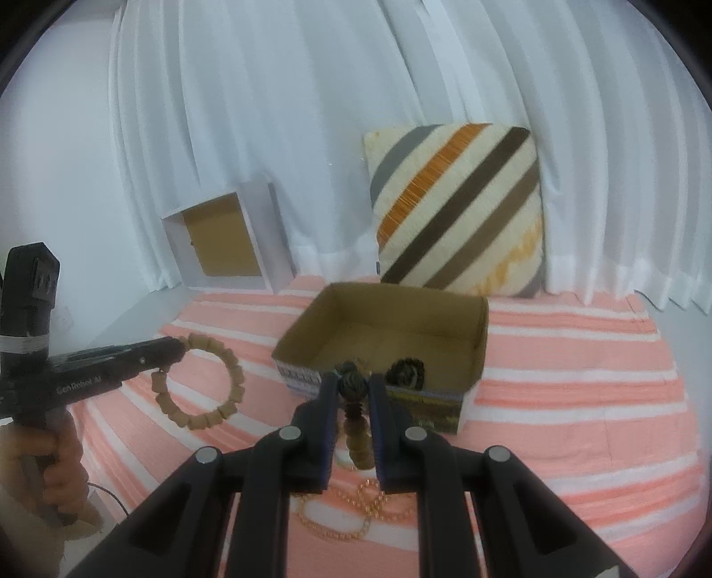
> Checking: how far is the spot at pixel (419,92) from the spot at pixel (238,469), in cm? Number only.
65.5
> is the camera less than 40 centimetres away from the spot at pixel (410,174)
No.
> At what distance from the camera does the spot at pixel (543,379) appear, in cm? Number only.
32.5
